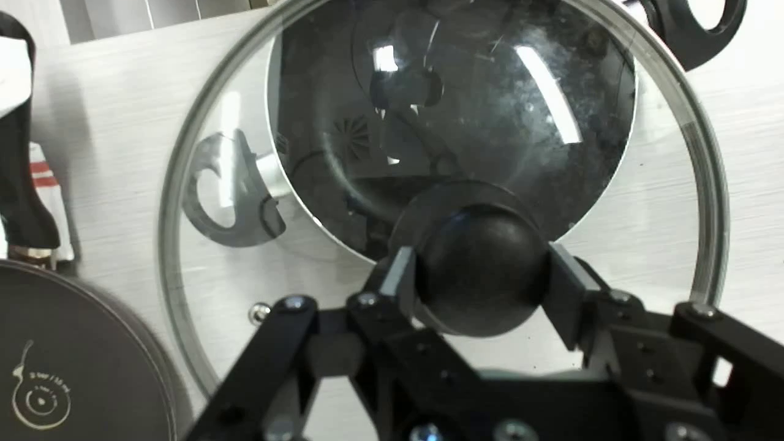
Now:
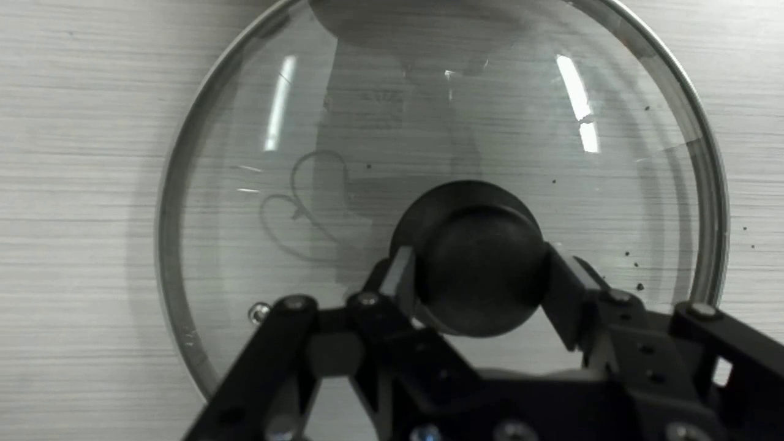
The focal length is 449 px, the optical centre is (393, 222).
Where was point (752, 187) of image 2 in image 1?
hidden
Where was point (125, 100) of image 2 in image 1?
hidden
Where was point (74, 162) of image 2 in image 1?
hidden
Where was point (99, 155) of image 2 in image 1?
hidden
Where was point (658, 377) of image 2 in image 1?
on the gripper
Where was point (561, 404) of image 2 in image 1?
on the gripper
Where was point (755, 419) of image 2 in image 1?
on the gripper
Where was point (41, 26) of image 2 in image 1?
hidden
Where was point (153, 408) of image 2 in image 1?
out of view
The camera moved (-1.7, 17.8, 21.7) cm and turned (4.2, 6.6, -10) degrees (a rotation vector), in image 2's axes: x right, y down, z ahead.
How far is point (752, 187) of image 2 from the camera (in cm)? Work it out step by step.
In image 1: hidden, so can't triangulate
Estimated depth ≈ 22.1 cm
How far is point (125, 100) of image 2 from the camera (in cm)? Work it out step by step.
In image 1: hidden, so can't triangulate
Estimated depth ≈ 19.5 cm
